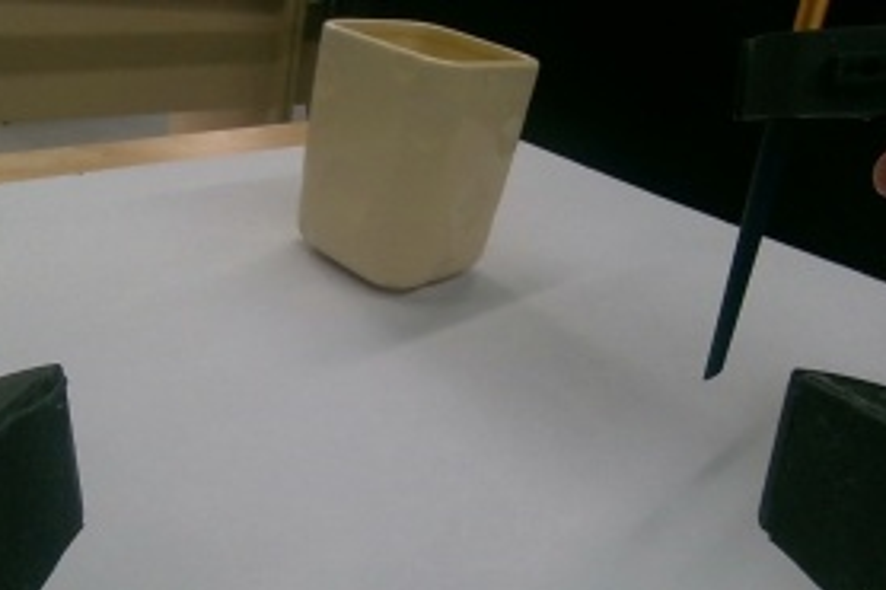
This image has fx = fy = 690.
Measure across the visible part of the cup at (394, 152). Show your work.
Physical span: about 9.9 cm
Opposite edges: (307, 131), (505, 180)
Span in pixels = sqrt((505 - 307)^2 + (180 - 131)^2) = 204 px
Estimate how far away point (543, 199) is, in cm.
49.5
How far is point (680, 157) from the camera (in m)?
0.843
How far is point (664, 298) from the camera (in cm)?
39.1
